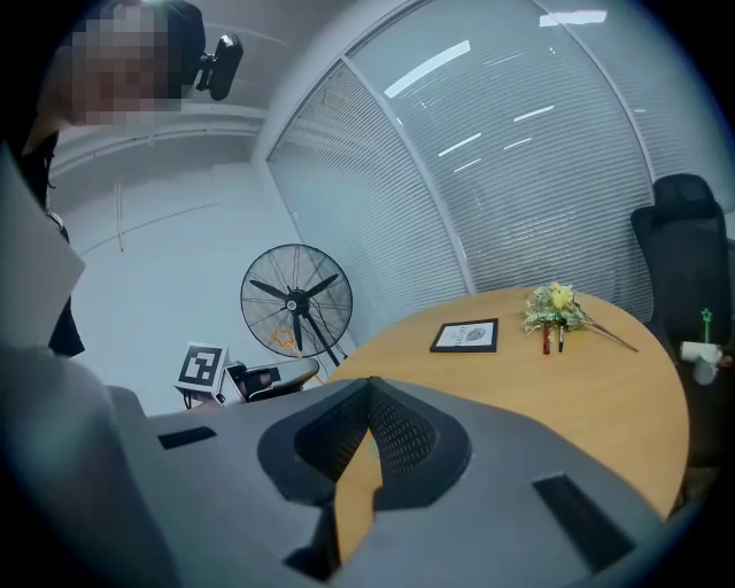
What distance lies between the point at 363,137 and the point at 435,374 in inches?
43.60

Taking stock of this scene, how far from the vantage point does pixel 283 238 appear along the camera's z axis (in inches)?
53.87

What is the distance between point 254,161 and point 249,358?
5.882 feet

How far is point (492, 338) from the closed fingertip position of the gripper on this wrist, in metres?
0.431

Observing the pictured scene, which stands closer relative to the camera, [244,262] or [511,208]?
[511,208]

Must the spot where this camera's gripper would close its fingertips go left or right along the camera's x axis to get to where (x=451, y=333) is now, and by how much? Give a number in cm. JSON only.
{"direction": "right", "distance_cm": 25.9}

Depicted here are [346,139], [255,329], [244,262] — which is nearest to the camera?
[346,139]

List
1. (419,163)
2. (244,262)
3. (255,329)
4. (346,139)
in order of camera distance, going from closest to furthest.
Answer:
(419,163) < (346,139) < (255,329) < (244,262)

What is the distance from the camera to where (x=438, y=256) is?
2.660 ft

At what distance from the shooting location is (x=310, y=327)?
1.186 meters

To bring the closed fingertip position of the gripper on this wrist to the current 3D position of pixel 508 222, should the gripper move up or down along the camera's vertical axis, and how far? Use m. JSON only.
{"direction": "up", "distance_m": 0.353}

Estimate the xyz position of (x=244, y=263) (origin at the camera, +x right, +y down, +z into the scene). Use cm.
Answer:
(-97.6, -25.4, 117.1)

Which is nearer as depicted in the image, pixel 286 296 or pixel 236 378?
pixel 236 378

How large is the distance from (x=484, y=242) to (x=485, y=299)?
0.252 meters

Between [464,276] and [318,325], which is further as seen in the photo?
[318,325]

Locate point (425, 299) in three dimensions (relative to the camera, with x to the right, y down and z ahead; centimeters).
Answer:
(31.1, 1.7, 94.7)

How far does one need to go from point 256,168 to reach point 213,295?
125.6cm

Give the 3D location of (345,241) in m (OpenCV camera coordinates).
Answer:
(-0.161, -0.355, 1.101)

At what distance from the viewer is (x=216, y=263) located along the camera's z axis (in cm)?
104.4

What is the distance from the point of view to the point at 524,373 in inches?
10.09

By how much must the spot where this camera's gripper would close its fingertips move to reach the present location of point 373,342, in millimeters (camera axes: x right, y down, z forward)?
(24, 147, 623)

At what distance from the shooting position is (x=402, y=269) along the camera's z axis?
0.954m

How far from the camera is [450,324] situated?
1.816 ft

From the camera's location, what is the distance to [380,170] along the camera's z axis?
778 mm

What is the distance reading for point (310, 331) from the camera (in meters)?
1.176

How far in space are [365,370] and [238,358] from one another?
1078mm

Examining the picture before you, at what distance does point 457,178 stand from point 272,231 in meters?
1.404
